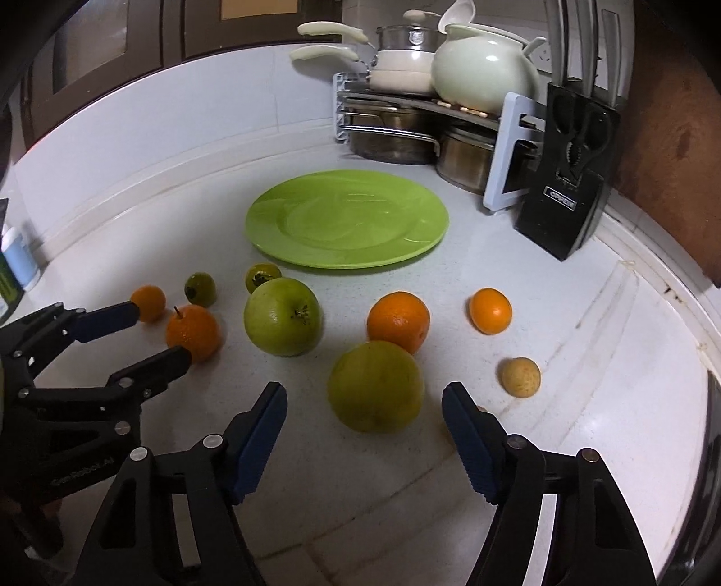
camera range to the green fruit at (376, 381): 12 cm.
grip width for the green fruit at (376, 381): 5 cm.
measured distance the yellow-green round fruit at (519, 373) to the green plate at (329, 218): 24 cm.
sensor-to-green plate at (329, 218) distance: 29 cm.
